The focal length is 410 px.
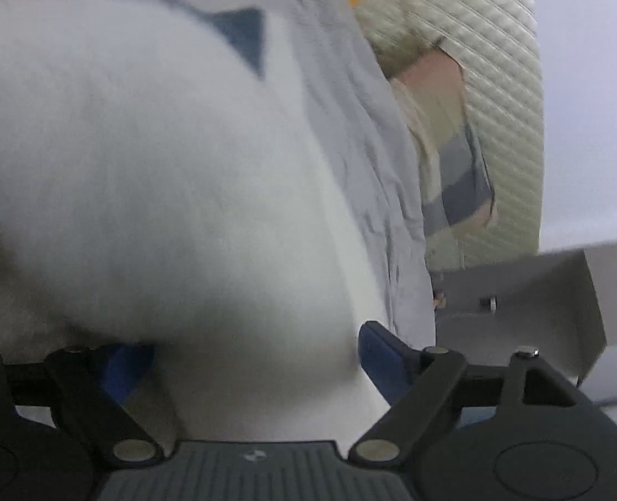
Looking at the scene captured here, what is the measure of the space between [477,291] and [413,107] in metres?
1.15

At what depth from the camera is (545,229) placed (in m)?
1.57

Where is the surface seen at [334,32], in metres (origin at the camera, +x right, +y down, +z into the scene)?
(0.048, -0.328, 0.562)

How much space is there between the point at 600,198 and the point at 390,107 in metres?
1.26

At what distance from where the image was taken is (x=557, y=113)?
1136 millimetres

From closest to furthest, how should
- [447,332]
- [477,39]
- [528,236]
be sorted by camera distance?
1. [477,39]
2. [528,236]
3. [447,332]

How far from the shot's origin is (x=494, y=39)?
939mm

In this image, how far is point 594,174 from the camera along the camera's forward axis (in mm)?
1310

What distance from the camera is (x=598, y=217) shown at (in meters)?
1.48

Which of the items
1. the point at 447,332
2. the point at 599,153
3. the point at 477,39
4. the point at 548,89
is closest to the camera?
the point at 477,39

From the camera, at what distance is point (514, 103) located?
1066mm

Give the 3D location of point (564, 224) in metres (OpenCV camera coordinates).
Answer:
(1.119, -0.099, 1.535)

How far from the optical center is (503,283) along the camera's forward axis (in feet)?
5.71

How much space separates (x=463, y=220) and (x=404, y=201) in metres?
0.49

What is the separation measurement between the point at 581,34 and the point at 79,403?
139.4cm

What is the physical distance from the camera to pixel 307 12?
1.672 feet

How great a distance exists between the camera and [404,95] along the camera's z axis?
0.91 m

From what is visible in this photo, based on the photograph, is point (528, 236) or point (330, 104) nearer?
point (330, 104)

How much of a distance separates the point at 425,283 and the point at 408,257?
264mm

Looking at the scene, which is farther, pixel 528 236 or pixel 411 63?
pixel 528 236

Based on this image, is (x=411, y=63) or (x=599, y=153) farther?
(x=599, y=153)

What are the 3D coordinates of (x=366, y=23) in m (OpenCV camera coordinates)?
(0.167, -0.582, 0.945)

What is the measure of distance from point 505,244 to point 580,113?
1.966ft
